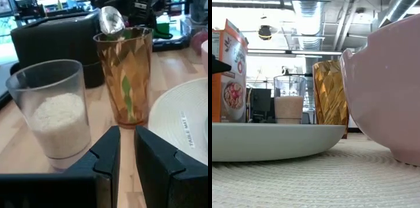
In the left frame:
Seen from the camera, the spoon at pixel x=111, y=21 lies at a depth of 32.5 centimeters.
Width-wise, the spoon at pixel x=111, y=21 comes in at 4.1 centimeters.
